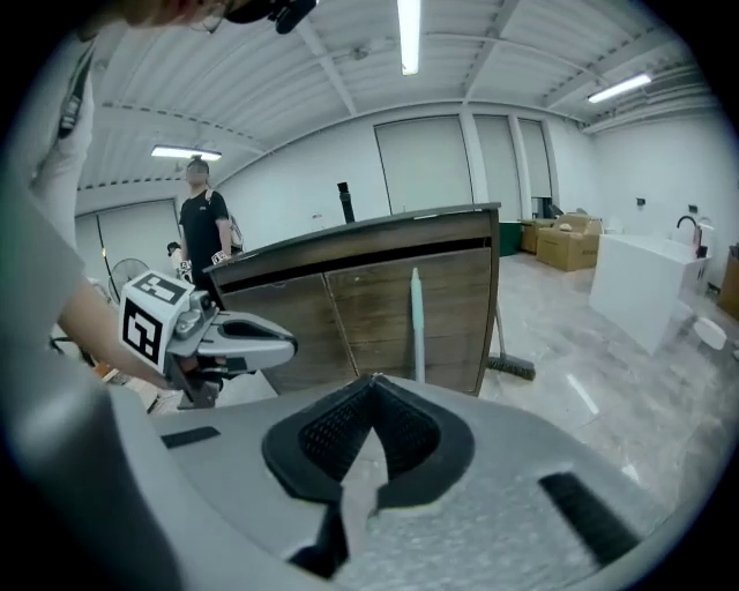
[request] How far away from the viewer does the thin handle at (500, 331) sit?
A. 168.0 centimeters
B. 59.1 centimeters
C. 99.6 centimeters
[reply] B
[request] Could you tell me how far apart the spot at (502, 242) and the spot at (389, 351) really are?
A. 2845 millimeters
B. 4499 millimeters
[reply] A
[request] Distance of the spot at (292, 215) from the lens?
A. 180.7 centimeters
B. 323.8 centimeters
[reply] B
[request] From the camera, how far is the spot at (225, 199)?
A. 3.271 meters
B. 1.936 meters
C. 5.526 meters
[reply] A
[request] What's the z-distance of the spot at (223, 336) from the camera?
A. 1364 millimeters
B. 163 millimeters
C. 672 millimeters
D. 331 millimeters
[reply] B
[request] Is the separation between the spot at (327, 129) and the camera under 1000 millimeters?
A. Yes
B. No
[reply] B
